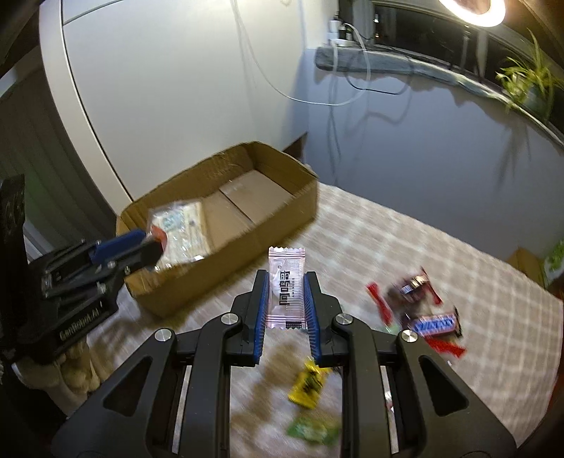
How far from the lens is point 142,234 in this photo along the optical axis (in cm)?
17.2

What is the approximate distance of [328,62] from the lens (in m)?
0.514

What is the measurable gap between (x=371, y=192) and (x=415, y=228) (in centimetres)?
53.3

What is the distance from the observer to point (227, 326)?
7.1cm

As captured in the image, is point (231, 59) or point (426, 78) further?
point (426, 78)

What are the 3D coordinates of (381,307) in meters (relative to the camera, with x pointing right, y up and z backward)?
(0.105, -0.091, -0.203)

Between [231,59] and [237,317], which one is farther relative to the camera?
[231,59]

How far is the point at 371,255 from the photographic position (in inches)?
10.07

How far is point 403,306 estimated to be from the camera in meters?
0.189

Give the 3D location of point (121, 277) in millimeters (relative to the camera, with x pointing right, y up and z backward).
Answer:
(-112, -39, -117)

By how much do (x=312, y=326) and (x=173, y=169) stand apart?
404 mm

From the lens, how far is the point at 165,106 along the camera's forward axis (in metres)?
0.304

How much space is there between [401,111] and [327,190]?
42.8cm

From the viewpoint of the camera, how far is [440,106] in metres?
0.419

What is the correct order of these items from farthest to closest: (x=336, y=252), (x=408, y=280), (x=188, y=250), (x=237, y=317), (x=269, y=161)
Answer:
1. (x=269, y=161)
2. (x=336, y=252)
3. (x=188, y=250)
4. (x=408, y=280)
5. (x=237, y=317)

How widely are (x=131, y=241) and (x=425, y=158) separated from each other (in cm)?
73.4

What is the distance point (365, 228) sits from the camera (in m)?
0.283

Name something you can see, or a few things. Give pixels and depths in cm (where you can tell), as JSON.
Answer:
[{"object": "blue bar", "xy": [435, 323], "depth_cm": 16.7}, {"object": "yellow packet", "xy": [308, 383], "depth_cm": 15.7}, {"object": "table", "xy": [423, 246], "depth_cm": 25.2}, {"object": "clear packet", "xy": [179, 225]}, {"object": "box", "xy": [226, 242]}, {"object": "pink sachet", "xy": [286, 293], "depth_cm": 11.7}]
